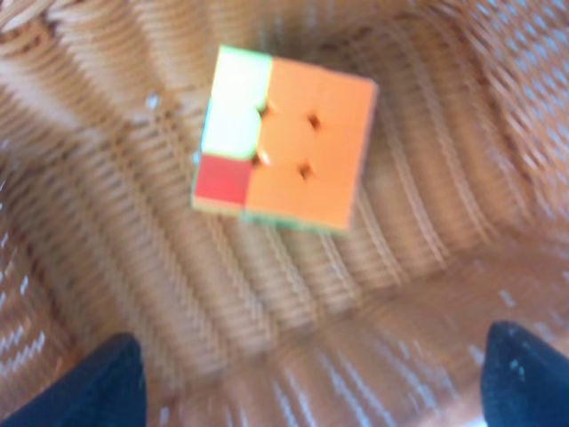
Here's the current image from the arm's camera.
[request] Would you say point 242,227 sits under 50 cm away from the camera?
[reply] yep
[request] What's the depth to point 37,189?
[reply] approximately 23.5 cm
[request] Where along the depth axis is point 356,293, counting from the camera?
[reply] approximately 25.3 cm
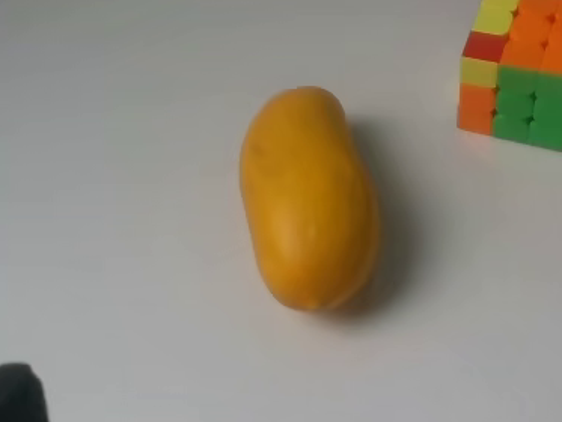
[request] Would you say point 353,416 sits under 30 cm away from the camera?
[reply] nope
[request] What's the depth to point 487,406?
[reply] approximately 39.5 cm
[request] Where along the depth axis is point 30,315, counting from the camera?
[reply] approximately 44.5 cm
